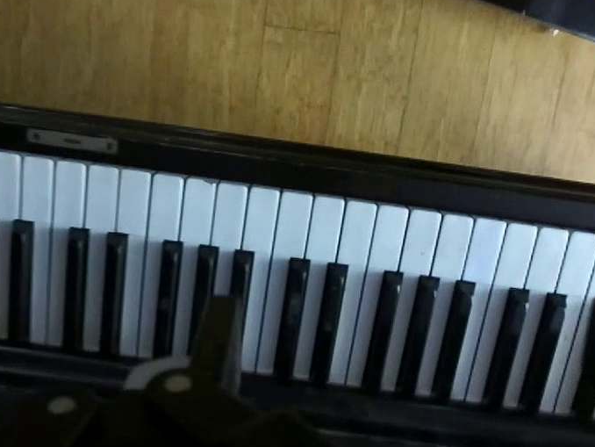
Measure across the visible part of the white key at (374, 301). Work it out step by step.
True size ≈ 14.3 cm
Edges: (358, 385), (394, 206)
Size in the image = √((394 − 358)² + (385 − 206)²) = 183 px
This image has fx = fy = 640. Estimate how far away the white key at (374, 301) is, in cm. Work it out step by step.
Depth = focal length × true size / size in the image = 640 × 14.3 / 183 = 50.0 cm
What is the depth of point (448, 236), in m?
0.47
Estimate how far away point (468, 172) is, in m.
0.50
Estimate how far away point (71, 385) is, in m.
0.47
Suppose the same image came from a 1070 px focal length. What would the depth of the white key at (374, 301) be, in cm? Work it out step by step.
Depth = focal length × true size / size in the image = 1070 × 14.3 / 183 = 83.6 cm
